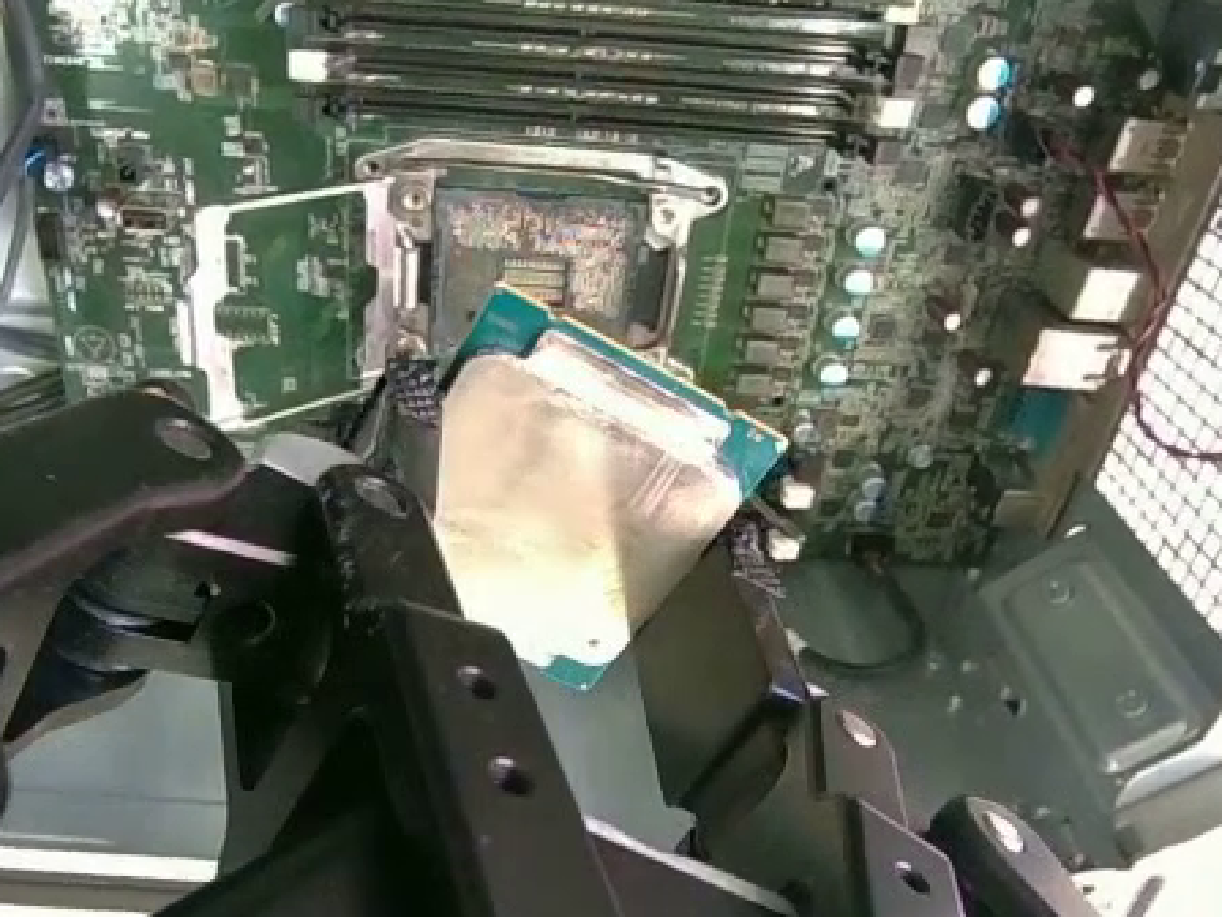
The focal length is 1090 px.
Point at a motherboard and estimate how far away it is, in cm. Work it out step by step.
Pixel: (751, 143)
Edges: (39, 240), (1116, 240)
Span in pixels = 1116 - 39 = 1077 px
Physical span: about 29.7 cm
Depth = focal length * physical span / span in pixels = 1090 * 29.7 / 1077 = 30.1 cm
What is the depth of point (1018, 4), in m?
0.269
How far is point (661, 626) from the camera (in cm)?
15.3
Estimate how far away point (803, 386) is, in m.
0.332
